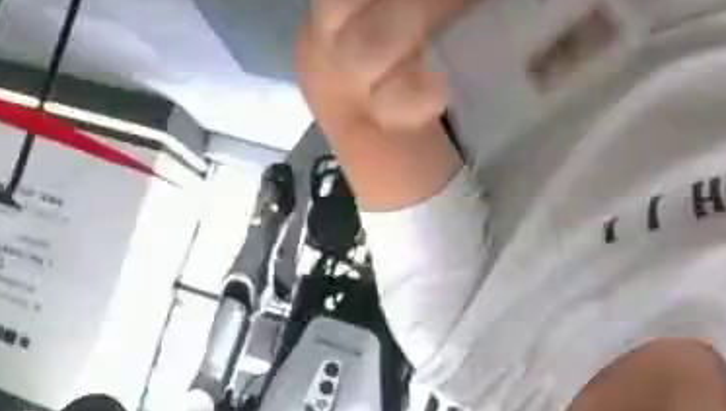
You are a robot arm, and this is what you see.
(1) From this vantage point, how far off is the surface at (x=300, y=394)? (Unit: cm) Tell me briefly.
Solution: 180 cm or so.
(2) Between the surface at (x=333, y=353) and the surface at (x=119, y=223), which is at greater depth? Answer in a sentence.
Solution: The surface at (x=119, y=223), it's more distant.
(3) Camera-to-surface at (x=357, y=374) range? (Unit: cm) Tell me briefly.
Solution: 182 cm.
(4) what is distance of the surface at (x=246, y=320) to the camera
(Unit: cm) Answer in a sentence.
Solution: It's about 197 cm away.
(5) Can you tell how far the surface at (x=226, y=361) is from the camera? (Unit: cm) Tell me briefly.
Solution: About 195 cm.
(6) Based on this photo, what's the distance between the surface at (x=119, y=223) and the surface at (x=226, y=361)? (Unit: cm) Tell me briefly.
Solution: Around 351 cm, point to point.
